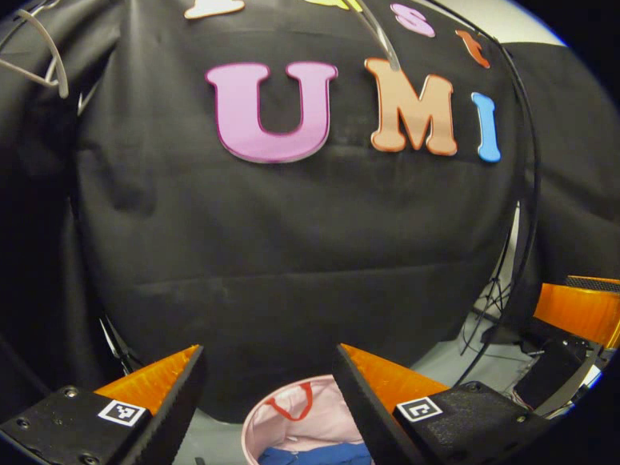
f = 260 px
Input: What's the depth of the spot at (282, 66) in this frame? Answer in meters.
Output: 0.492 meters
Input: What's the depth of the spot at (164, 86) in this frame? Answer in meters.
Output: 0.426 meters
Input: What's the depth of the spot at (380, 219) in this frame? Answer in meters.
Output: 0.654 meters
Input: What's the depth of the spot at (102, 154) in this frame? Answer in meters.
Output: 0.394 meters
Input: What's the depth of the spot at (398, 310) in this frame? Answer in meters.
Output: 0.756 meters
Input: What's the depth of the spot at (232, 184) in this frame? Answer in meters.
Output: 0.540 meters
